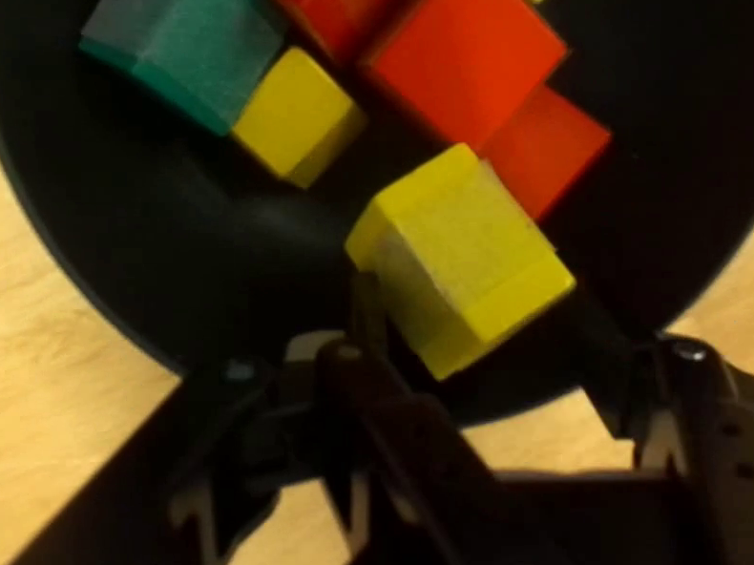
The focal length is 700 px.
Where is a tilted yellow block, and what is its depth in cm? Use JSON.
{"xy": [471, 247], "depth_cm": 14.5}
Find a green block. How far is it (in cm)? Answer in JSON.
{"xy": [185, 28], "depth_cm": 15.4}
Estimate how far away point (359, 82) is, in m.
0.191
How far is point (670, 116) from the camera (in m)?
0.169
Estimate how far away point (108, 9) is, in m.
0.155
